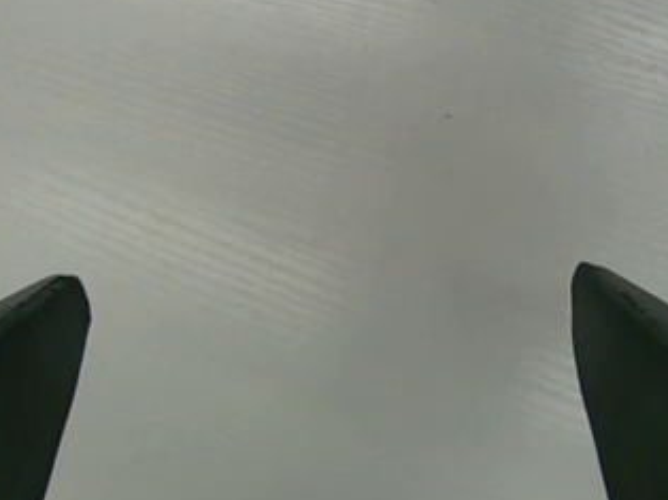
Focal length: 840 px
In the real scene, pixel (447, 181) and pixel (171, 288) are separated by 12.6 cm, point to point.
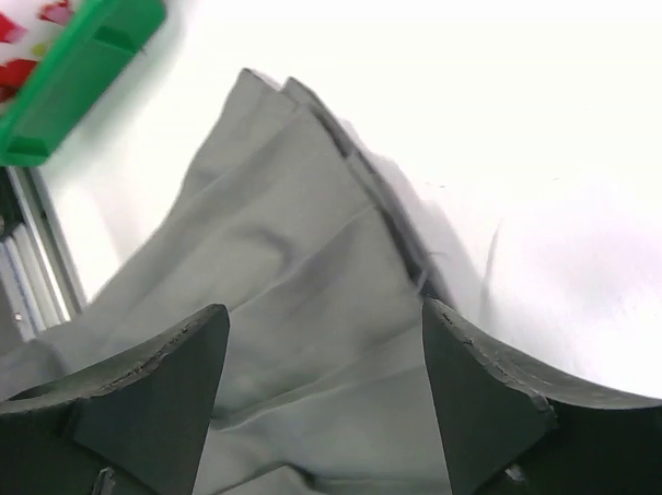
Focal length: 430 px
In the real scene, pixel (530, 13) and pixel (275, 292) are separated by 20.8 cm, point to point.
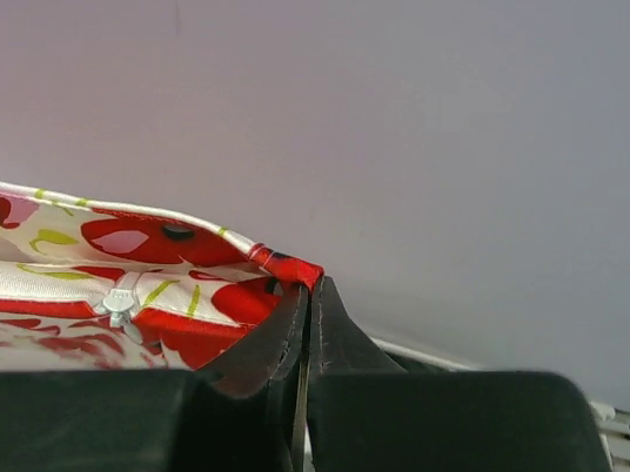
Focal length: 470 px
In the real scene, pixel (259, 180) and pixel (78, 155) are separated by 14.5 cm, point to point.
